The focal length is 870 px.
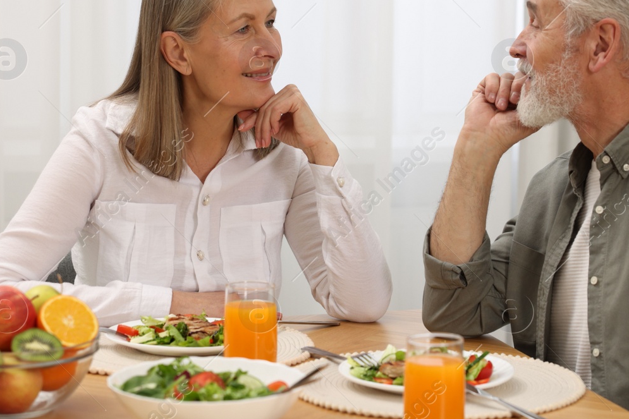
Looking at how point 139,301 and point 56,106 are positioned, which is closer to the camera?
point 139,301

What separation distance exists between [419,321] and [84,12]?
1548 mm

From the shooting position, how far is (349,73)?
287cm

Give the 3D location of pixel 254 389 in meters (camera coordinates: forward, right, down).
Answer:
(1.04, -0.07, 0.21)

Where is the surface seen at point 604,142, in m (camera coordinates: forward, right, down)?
(1.61, 0.55, -0.13)

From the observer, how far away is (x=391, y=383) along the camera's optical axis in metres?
1.21

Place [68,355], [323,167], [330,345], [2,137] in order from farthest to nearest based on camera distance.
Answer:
[2,137], [323,167], [330,345], [68,355]

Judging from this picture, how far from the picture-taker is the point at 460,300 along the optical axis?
1.65 m

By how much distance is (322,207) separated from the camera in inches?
76.0

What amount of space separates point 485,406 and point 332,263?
0.74 m

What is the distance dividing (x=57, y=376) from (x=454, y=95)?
6.84 feet

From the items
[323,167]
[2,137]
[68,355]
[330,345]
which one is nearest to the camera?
[68,355]

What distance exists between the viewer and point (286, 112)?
2011mm

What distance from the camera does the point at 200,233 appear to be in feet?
6.38

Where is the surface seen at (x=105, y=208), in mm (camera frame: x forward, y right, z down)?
(1914, -448, -2)

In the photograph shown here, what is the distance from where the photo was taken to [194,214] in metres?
1.96

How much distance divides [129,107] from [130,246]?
0.33 metres

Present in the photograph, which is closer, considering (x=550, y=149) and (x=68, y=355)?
(x=68, y=355)

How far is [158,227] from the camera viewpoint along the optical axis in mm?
1939

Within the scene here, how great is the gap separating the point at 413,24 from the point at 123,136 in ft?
4.31

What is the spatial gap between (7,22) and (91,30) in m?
0.24

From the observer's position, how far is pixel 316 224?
2.08m

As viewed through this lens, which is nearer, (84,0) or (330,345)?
(330,345)
